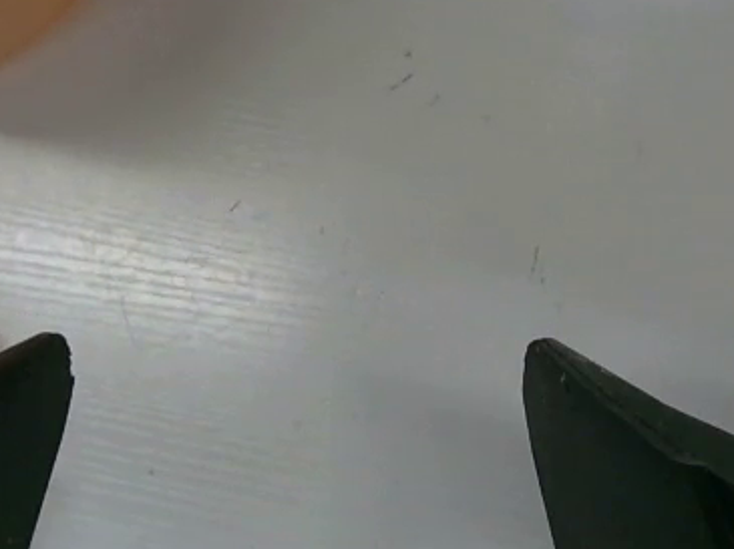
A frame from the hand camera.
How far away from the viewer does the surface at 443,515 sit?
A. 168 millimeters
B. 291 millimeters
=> B.
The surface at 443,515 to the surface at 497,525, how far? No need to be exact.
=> 20 millimeters
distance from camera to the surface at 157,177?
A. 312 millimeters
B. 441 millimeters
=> A.
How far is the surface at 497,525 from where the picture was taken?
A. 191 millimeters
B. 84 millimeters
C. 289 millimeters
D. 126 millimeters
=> C.
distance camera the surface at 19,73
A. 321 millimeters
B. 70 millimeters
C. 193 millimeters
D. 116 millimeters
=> A.
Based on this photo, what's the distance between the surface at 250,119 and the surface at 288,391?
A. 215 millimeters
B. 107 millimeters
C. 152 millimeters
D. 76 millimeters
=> B.
